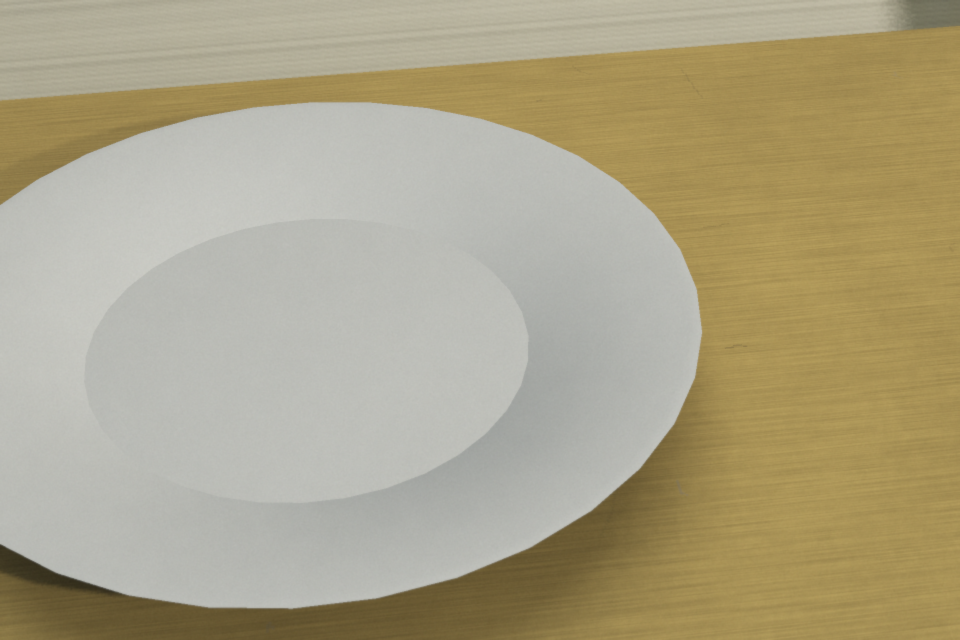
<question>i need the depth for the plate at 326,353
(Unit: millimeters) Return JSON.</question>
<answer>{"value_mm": 411}</answer>
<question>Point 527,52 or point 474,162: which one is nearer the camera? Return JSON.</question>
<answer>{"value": "point 474,162"}</answer>
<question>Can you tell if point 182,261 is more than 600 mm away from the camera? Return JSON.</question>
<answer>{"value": false}</answer>
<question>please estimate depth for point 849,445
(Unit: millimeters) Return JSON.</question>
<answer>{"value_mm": 388}</answer>
